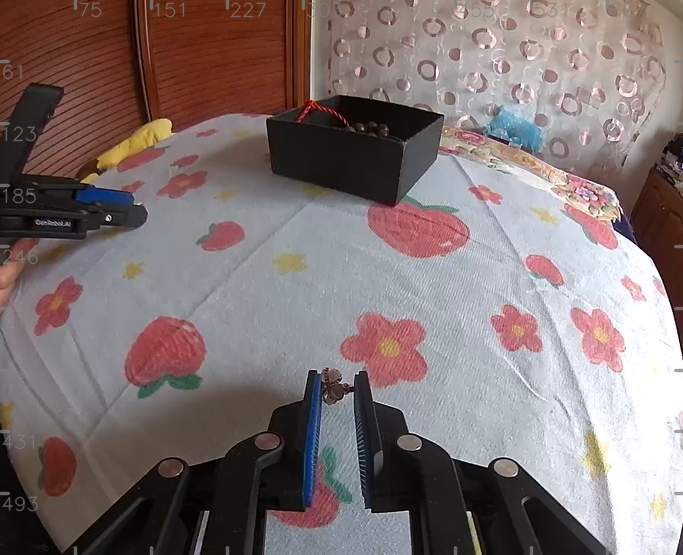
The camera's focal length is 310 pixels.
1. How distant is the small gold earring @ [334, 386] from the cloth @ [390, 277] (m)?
0.086 m.
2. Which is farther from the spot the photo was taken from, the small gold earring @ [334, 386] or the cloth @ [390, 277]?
The cloth.
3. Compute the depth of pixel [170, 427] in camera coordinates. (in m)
0.115 m.
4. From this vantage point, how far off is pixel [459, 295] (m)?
0.180 m.
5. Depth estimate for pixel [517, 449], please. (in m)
0.112 m.
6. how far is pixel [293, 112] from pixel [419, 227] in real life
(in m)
0.168 m.
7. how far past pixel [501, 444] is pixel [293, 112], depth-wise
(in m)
0.158 m.
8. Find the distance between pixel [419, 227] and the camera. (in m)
0.227 m.
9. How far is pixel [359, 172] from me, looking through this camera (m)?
0.238 m.
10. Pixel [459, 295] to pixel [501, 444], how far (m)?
0.092 m.
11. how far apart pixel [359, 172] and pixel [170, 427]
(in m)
0.215 m.
